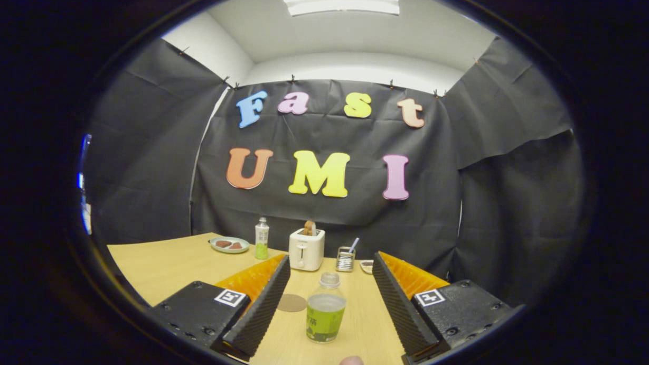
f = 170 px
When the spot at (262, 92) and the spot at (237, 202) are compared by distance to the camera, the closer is the spot at (237, 202).
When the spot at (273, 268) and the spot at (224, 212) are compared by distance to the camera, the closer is the spot at (273, 268).
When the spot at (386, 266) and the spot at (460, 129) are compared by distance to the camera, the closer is the spot at (386, 266).
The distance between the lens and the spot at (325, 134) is 104.3 centimeters.
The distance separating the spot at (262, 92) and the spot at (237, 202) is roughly 102.4 centimeters.
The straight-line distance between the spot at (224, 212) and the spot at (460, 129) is 162.9 centimeters.
